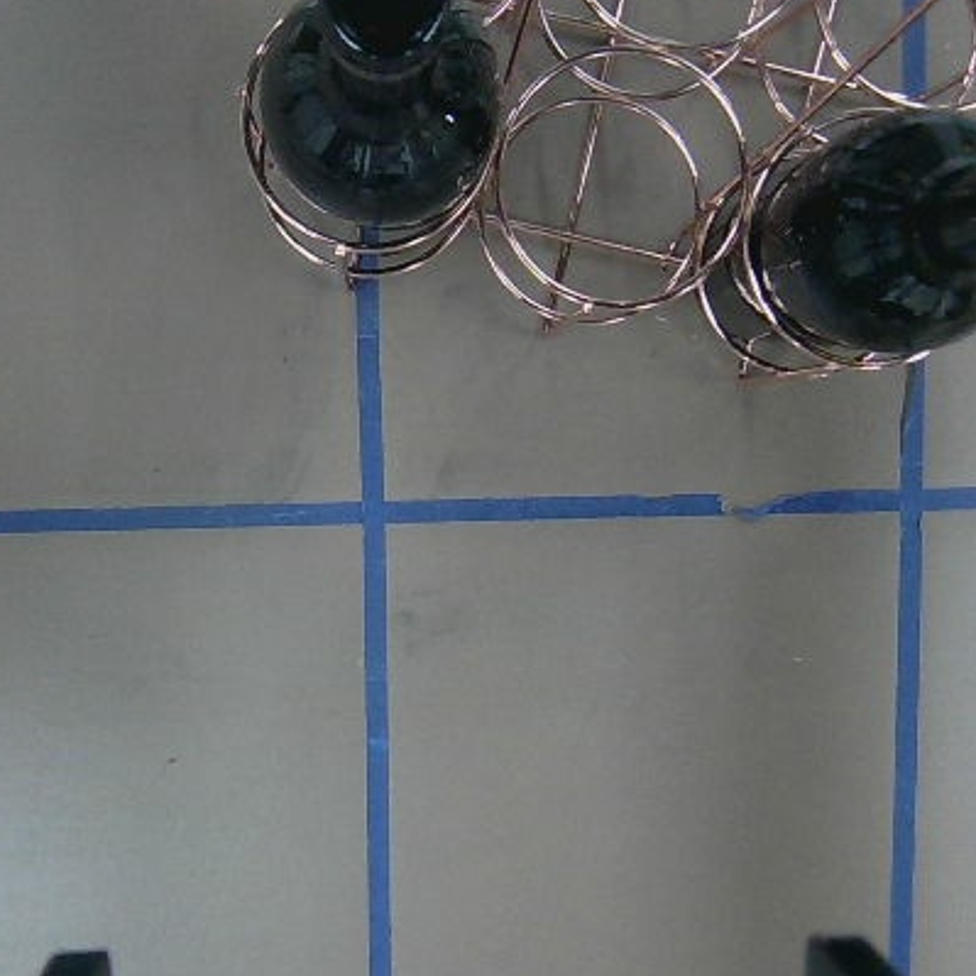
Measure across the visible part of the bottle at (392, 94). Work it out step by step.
True size ≈ 6.8 cm
Edges: (260, 94), (495, 94)
Size in pixels = 495 − 260 = 235 px
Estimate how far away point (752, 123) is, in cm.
48.2
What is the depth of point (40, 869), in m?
0.51
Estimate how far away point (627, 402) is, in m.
0.49
